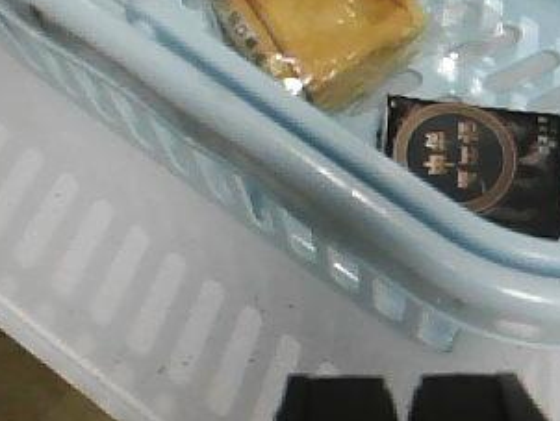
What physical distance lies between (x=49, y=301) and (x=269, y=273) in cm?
8.6

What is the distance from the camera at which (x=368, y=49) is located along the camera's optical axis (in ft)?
1.166

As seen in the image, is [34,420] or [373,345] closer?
[373,345]

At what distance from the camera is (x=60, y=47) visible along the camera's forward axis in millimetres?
214

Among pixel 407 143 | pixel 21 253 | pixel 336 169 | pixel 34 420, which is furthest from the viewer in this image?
pixel 34 420

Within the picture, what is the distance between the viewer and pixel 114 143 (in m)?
0.396

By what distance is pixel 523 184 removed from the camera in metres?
0.346

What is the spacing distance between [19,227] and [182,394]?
0.316 ft

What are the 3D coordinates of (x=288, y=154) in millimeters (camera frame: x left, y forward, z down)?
(-2, 180, -11)

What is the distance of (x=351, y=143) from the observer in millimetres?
181

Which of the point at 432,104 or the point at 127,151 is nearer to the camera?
the point at 432,104

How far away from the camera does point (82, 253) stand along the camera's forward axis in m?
0.378

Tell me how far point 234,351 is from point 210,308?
0.065ft

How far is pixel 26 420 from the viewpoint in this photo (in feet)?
3.825

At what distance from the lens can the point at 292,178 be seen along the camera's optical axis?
181 millimetres

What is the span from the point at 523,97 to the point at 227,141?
238 millimetres

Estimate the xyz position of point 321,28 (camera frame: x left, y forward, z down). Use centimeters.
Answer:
(-1.6, 35.5, -7.1)

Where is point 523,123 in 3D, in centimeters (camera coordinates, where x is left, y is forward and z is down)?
(-9.7, 35.4, -3.5)

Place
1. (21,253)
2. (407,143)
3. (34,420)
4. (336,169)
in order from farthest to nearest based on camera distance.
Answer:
(34,420)
(21,253)
(407,143)
(336,169)

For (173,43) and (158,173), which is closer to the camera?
(173,43)

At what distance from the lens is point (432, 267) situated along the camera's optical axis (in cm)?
17.1

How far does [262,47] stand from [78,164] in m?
0.097

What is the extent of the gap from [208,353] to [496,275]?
0.207 metres
